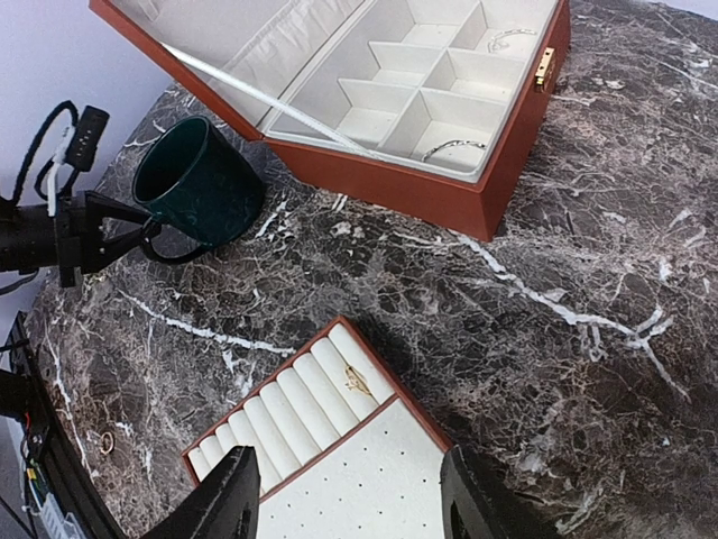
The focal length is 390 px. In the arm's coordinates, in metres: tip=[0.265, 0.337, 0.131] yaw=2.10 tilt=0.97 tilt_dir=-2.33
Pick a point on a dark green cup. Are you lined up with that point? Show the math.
Dark green cup: at (195, 184)
Spot straight below the gripper: (425, 457)
Gap right in the image ≈ -0.141 m
Gap up in the image ≈ 0.179 m
Image right, in the arm's axes = (cos(yaw), sin(yaw)) = (cos(2.10), sin(2.10)) = (-0.505, 0.863)
Image up, in the arm's axes = (-sin(yaw), cos(yaw)) = (-0.863, -0.505)
Move = gap right * image right + gap up * image up = -0.141 * (-0.505, 0.863) + 0.179 * (-0.863, -0.505) = (-0.083, -0.212) m
New position = tip + move = (0.265, 0.337) + (-0.083, -0.212) = (0.182, 0.125) m
Length of the move = sqrt((-0.083)^2 + (-0.212)^2) = 0.228 m
Lined up (within 0.02 m)? 0.228 >= 0.02, so no
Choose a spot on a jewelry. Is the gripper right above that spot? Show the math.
Jewelry: at (452, 143)
Spot straight below the gripper: (425, 457)
Gap right in the image ≈ 0.037 m
Gap up in the image ≈ 0.209 m
Image right, in the arm's axes = (cos(yaw), sin(yaw)) = (cos(2.10), sin(2.10)) = (-0.505, 0.863)
Image up, in the arm's axes = (-sin(yaw), cos(yaw)) = (-0.863, -0.505)
Move = gap right * image right + gap up * image up = 0.037 * (-0.505, 0.863) + 0.209 * (-0.863, -0.505) = (-0.199, -0.074) m
New position = tip + move = (0.265, 0.337) + (-0.199, -0.074) = (0.066, 0.263) m
Length of the move = sqrt((-0.199)^2 + (-0.074)^2) = 0.212 m
Lined up (within 0.02 m)? 0.212 >= 0.02, so no
